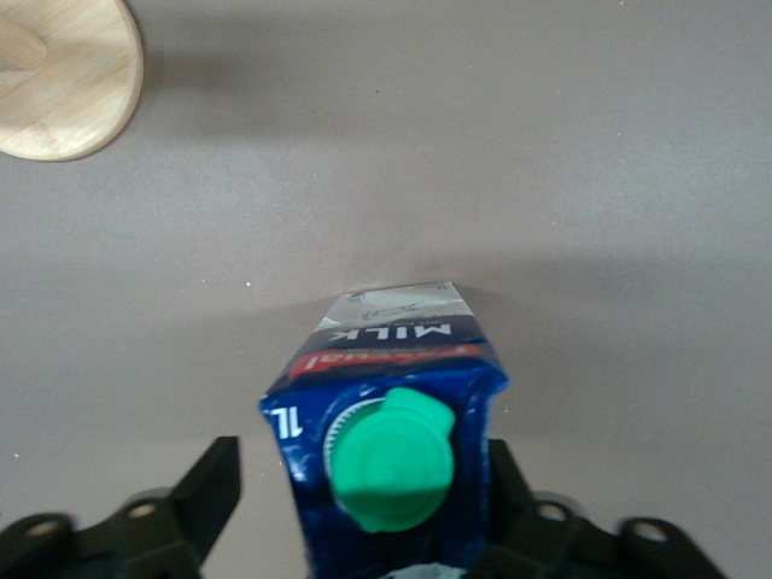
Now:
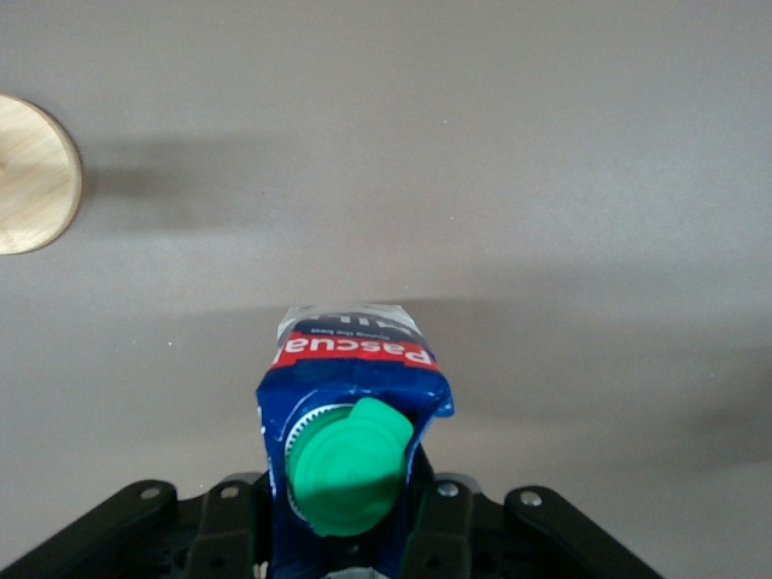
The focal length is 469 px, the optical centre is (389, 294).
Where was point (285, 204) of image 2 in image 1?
[404, 107]
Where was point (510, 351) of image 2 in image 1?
[678, 310]
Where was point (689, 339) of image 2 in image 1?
out of view
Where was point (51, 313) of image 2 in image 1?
[101, 239]
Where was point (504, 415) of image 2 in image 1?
[663, 391]
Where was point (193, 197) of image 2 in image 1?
[286, 93]
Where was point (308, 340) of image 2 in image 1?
moved
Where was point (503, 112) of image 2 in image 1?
out of view
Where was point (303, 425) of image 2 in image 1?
moved
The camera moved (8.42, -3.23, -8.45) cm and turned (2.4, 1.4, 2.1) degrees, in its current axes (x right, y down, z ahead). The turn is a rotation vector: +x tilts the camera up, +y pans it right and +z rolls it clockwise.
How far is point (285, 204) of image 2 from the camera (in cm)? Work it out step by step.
In image 1: (404, 107)
Lens distortion: small
Corrected for the turn = (404, 107) rotated by (-2.4, -1.4, -2.1) degrees = (386, 129)
Parallax in x = 386 − 285 = 101 px
Pixels from centre = 386 − 389 = -3 px
Depth = (focal length × move right − pixels from centre × move ahead) ÷ parallax = (469 × 8.42 − (-3) × (-8.45)) ÷ 101 = (3948.98 − 25.35) ÷ 101 = 3923.63 ÷ 101 = 38.8 cm
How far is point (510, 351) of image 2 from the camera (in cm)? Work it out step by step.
In image 1: (678, 310)
Lens distortion: small
Corrected for the turn = (678, 310) rotated by (-2.4, -1.4, -2.1) degrees = (664, 319)
Parallax in x = 664 − 510 = 154 px
Pixels from centre = 664 − 389 = 275 px
Depth = (focal length × move right − pixels from centre × move ahead) ÷ parallax = (469 × 8.42 − 275 × (-8.45)) ÷ 154 = (3948.98 − (-2323.75)) ÷ 154 = 6272.73 ÷ 154 = 40.7 cm
